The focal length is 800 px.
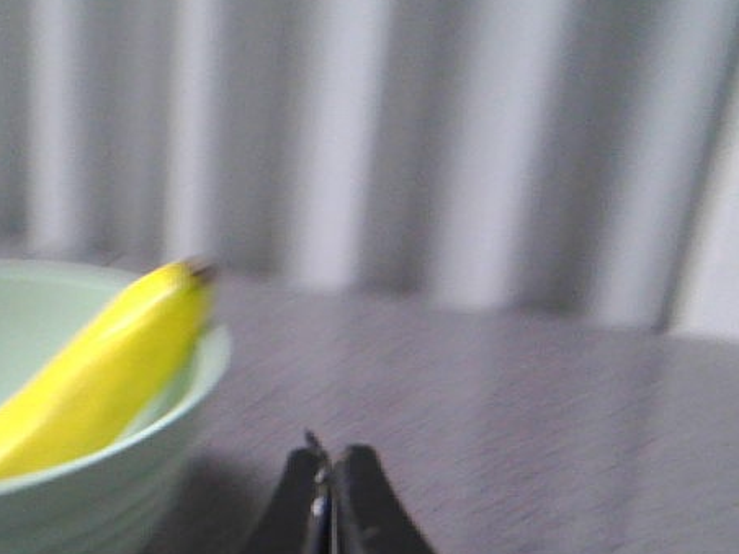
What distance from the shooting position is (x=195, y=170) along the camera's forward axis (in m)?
0.681

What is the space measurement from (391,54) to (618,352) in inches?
11.31

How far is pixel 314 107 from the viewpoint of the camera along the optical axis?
2.180 feet

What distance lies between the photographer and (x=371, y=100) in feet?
2.102

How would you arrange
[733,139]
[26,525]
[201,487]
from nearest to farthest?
[26,525]
[201,487]
[733,139]

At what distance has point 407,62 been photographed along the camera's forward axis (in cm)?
64.3

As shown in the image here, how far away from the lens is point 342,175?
669 mm

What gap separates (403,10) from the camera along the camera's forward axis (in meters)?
0.623

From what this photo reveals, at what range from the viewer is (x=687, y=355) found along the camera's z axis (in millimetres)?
618

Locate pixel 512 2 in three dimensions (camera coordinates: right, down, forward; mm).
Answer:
(107, -206, 611)

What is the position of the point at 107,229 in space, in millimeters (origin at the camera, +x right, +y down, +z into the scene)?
(-243, -44, 732)

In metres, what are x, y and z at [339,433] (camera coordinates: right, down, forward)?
(-0.017, 0.088, 0.445)

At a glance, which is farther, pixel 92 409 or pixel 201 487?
pixel 201 487

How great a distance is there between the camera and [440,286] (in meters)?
0.703

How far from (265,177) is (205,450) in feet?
1.099

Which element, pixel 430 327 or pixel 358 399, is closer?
pixel 358 399

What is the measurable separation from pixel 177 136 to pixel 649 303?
418 mm

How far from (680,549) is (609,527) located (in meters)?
0.031

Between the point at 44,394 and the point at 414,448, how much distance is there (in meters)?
0.207

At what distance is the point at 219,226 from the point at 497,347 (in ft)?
0.885

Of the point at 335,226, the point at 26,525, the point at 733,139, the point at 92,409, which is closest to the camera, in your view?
the point at 26,525

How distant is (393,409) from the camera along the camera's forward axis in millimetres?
480

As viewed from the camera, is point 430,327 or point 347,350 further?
point 430,327
